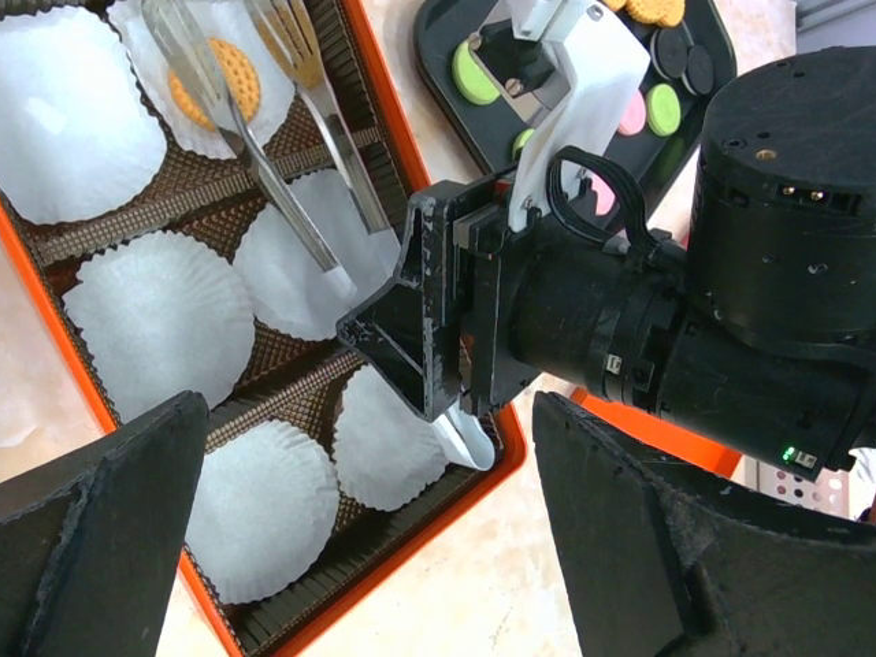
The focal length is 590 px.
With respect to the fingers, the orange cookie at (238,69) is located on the left.
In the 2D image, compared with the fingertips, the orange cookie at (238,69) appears higher.
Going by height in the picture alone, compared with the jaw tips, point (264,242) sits higher.
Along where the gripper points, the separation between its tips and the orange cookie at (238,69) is 8.9 in.
